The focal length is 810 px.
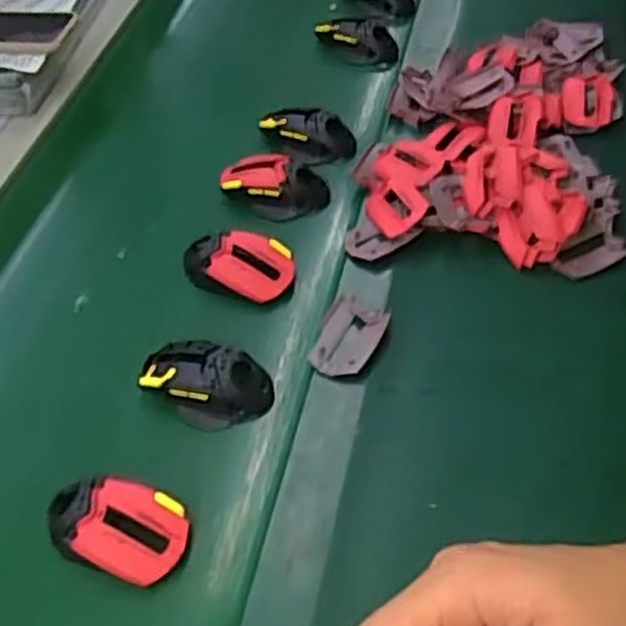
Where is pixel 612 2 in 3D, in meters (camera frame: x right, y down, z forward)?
(0.522, -0.541, 1.326)

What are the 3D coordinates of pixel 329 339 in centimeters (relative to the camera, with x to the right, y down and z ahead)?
(1.6, 2.3, 73.2)

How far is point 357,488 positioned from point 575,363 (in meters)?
0.227

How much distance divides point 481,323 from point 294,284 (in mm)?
182

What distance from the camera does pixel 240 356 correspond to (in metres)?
0.704

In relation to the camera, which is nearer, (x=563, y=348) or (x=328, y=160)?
(x=563, y=348)

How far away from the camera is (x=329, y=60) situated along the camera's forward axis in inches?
40.61

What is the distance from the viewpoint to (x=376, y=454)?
0.668m

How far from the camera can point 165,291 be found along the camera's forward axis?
812mm

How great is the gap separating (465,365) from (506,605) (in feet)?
1.454

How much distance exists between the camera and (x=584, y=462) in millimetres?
652

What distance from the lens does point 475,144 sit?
0.854m

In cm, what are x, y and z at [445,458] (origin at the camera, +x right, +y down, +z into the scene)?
(10.9, 11.8, 66.4)

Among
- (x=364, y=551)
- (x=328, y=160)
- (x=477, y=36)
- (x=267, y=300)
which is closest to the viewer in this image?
(x=364, y=551)

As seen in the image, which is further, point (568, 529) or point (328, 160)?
point (328, 160)

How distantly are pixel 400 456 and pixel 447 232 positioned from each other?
0.775ft

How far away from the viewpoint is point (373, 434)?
2.234 feet

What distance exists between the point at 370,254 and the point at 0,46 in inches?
20.62

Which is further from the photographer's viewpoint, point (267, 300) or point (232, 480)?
point (267, 300)

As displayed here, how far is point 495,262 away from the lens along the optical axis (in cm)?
77.6

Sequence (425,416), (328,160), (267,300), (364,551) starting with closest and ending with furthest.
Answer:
(364,551)
(425,416)
(267,300)
(328,160)

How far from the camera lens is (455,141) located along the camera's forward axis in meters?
0.859

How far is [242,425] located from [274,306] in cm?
12.6
